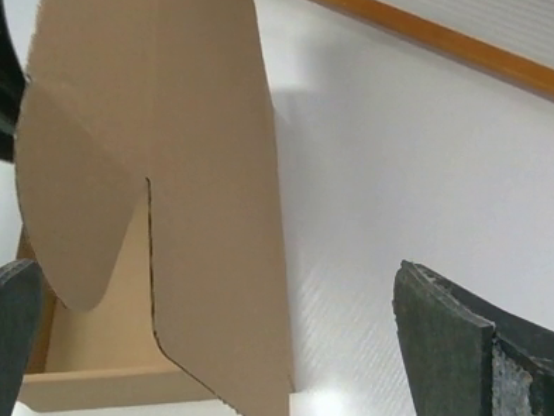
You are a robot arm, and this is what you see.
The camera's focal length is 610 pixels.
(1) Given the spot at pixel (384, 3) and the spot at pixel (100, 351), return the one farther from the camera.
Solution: spot at pixel (384, 3)
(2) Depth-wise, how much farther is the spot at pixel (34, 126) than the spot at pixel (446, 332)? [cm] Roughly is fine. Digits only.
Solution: 9
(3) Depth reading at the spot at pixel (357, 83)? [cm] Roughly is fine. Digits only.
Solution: 55
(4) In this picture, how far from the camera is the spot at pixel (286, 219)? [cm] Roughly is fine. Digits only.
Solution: 48
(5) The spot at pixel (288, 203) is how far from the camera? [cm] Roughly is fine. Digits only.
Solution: 49
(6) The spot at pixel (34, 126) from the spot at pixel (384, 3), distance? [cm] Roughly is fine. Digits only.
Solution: 44
